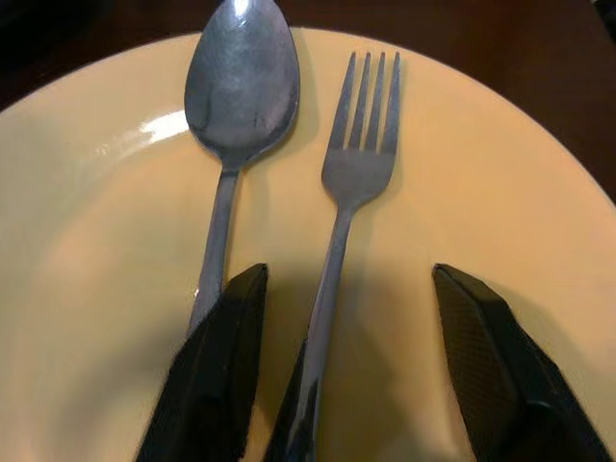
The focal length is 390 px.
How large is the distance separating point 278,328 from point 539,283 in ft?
0.228

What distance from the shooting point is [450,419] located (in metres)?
0.089

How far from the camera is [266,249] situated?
0.373 ft

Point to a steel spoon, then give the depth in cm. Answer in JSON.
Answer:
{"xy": [232, 107], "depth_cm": 12.4}

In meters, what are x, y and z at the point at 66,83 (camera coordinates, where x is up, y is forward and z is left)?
(0.052, 0.143, 0.089)

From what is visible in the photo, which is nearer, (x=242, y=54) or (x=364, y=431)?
(x=364, y=431)

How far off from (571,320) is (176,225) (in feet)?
0.361

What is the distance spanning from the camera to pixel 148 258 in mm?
113

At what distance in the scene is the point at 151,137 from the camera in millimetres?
125

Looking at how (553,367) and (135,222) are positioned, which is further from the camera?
(135,222)

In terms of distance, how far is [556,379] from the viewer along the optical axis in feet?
0.248

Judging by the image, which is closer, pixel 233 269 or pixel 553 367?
pixel 553 367

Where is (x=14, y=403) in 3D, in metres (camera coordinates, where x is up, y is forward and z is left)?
(-0.046, 0.101, 0.076)

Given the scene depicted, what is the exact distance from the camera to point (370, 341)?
0.338 ft

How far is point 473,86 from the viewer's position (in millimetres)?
140

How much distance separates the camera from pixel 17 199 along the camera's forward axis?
123 mm

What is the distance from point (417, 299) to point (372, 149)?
46mm

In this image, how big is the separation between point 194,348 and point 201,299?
0.026 metres
